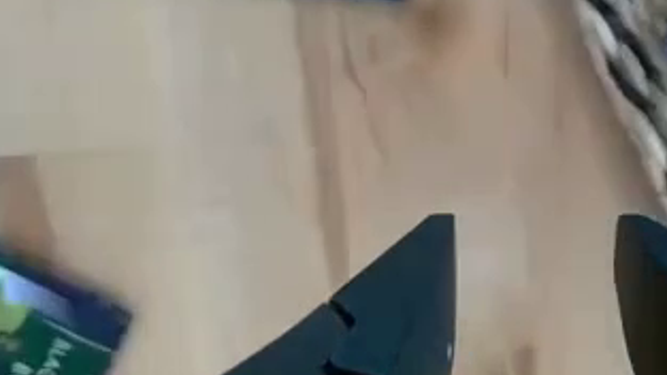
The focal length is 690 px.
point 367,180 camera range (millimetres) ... 169
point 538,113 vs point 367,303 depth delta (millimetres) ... 80
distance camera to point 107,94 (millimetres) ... 177
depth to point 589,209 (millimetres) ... 159
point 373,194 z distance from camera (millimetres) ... 169
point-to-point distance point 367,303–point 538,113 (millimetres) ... 96
